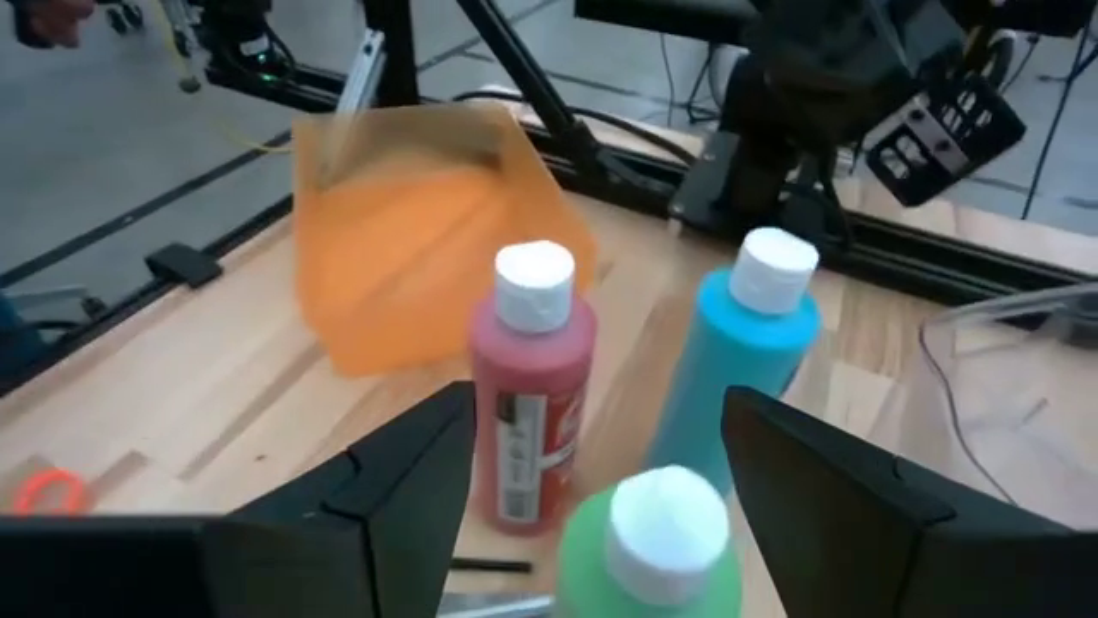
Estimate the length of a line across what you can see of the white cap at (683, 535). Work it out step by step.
Real span: about 2.7 cm
Opposite edges: (608, 535), (728, 535)
Span in the image = 728 - 608 = 120 px
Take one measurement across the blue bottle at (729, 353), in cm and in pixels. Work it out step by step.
Real span: about 4.4 cm
Opposite edges: (689, 339), (794, 376)
Span in the image = sqrt((794 - 689)^2 + (376 - 339)^2) = 111 px
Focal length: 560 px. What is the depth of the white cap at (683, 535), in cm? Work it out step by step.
Depth = focal length * real span / span in the image = 560 * 2.7 / 120 = 12.6 cm
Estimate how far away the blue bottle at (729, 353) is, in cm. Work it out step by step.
Depth = focal length * real span / span in the image = 560 * 4.4 / 111 = 22.2 cm
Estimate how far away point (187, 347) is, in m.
0.37
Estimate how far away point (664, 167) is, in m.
0.54
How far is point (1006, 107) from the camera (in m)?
0.25
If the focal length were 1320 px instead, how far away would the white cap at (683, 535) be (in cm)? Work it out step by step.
Depth = focal length * real span / span in the image = 1320 * 2.7 / 120 = 29.7 cm
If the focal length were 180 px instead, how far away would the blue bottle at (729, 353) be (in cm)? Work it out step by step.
Depth = focal length * real span / span in the image = 180 * 4.4 / 111 = 7.1 cm
